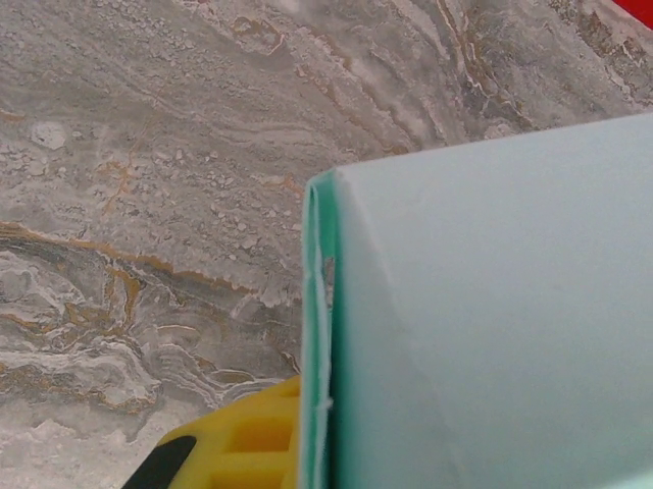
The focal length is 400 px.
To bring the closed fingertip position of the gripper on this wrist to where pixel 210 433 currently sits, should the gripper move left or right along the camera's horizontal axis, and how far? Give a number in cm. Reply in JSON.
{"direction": "left", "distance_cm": 2.1}

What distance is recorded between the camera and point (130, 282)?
0.499 feet

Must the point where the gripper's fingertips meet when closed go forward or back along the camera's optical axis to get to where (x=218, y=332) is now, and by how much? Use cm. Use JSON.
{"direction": "forward", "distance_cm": 7.1}

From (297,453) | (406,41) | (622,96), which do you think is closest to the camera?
(297,453)

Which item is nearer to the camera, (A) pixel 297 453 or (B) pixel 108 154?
(A) pixel 297 453

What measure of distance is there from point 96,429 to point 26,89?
0.126 meters

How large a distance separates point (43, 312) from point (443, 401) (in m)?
0.146

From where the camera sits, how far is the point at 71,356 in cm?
14.3

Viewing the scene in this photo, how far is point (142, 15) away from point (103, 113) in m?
0.044

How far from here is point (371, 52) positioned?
0.660 feet

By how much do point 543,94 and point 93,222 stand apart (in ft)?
0.846

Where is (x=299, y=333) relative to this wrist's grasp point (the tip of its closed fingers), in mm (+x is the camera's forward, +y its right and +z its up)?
(84, -15, -4)

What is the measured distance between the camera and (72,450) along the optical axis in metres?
0.142

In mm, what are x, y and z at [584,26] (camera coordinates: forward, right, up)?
(268, 171, 148)

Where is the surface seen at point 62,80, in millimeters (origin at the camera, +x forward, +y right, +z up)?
(148, -100, 61)

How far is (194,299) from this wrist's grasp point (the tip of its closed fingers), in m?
0.090

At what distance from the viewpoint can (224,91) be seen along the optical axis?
17.1cm

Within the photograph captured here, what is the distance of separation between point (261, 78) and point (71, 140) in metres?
0.080

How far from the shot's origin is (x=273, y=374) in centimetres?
17.1

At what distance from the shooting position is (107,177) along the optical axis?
152 mm

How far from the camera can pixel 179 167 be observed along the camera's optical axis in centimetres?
16.2

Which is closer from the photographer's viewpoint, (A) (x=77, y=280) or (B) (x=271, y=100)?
(A) (x=77, y=280)

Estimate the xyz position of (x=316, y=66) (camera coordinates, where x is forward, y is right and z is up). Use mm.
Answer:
(189, -7, 84)

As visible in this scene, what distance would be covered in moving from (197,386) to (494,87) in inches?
8.79

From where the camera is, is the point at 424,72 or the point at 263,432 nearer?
the point at 263,432

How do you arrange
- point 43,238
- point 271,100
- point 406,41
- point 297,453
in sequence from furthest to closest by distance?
point 406,41
point 271,100
point 43,238
point 297,453

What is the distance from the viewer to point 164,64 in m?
0.162
